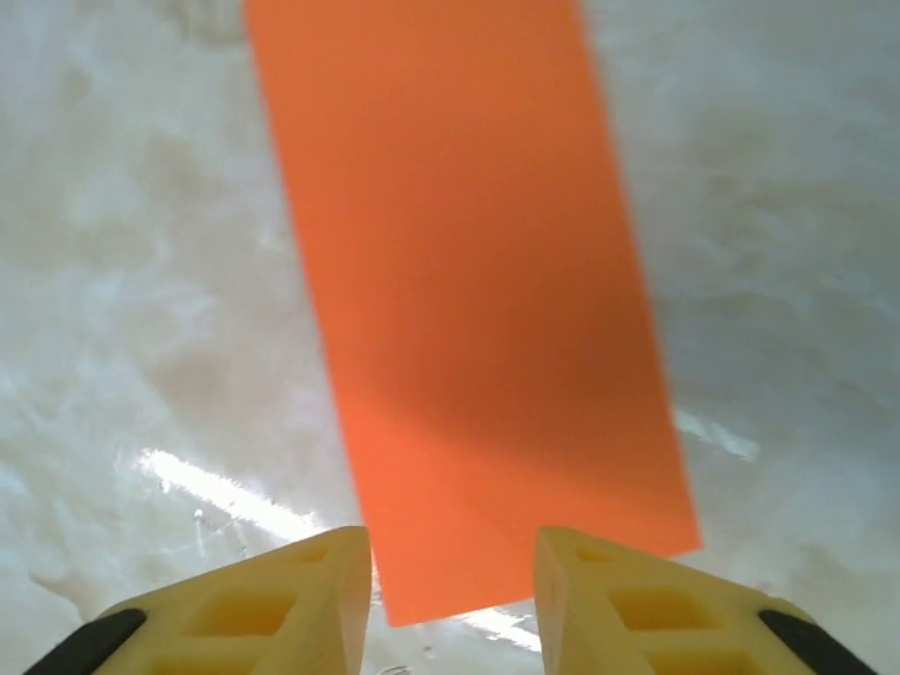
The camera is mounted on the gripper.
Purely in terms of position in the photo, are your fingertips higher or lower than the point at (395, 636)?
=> higher
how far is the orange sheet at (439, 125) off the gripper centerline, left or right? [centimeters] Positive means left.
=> +0.3
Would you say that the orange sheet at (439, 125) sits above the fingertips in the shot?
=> yes
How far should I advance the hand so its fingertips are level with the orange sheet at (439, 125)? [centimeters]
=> 10.7
